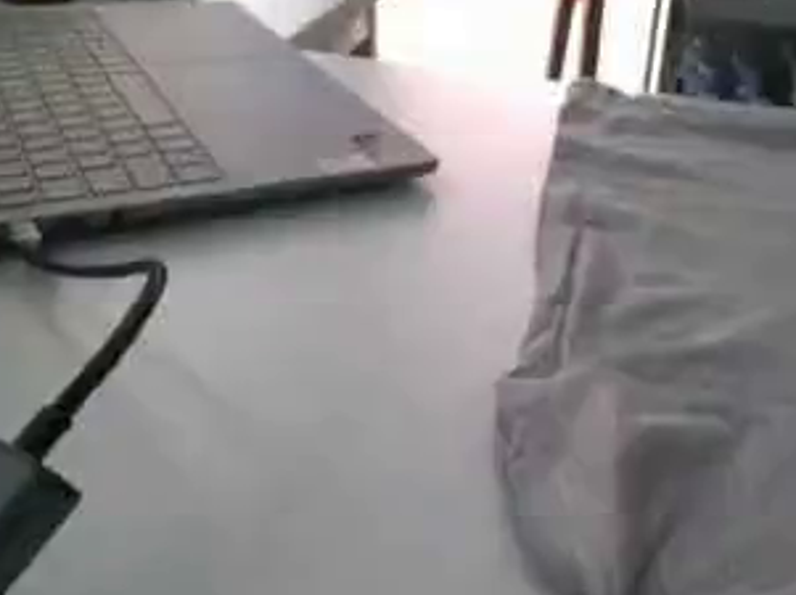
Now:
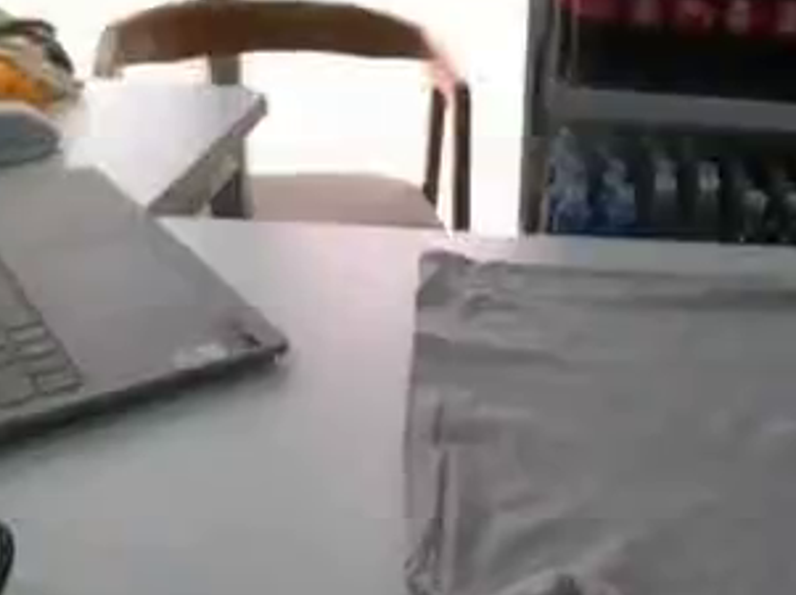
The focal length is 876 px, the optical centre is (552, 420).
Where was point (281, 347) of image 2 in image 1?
[427, 164]
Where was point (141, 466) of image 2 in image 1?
[279, 262]
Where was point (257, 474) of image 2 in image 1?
[401, 281]
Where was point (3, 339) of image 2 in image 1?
[142, 134]
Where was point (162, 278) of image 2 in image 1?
[302, 96]
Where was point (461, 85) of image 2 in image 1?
out of view
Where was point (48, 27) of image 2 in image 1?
out of view
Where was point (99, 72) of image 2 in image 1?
out of view
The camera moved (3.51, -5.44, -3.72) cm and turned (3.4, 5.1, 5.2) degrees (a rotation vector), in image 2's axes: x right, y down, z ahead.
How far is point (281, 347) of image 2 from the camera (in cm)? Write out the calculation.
Same point in image 1: (427, 164)
Lens distortion: small
Corrected for the turn = (427, 164) rotated by (-3.4, -5.1, -5.2) degrees = (328, 231)
Disparity in y = 231 - 347 = -116 px
Pixels from centre = 231 - 420 = -189 px
Depth = (focal length × move down - pixels from centre × move ahead) / disparity = (876 × (-5.44) - (-189) × (-3.72)) / (-116) = (-4765.44 - 703.08) / (-116) = -5468.52 / (-116) = 47.1 cm
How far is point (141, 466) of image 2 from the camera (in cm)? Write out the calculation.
Same point in image 1: (279, 262)
Lens distortion: small
Corrected for the turn = (279, 262) rotated by (-3.4, -5.1, -5.2) degrees = (182, 340)
Disparity in y = 340 - 466 = -126 px
Pixels from centre = 340 - 420 = -80 px
Depth = (focal length × move down - pixels from centre × move ahead) / disparity = (876 × (-5.44) - (-80) × (-3.72)) / (-126) = (-4765.44 - 297.6) / (-126) = -5063.04 / (-126) = 40.2 cm
